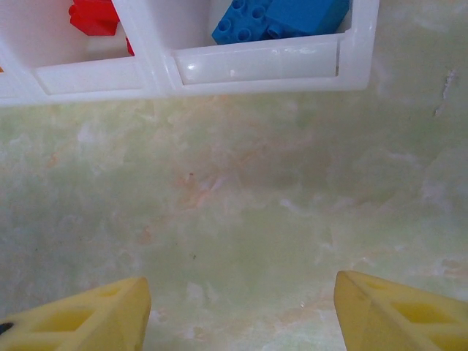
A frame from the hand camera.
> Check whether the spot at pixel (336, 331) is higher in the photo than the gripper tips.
no
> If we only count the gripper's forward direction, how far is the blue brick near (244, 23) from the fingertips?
approx. 134 millimeters
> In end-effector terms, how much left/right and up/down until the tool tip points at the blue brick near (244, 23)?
right: 3 millimeters, up: 84 millimeters
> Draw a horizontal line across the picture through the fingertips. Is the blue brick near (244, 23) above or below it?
above
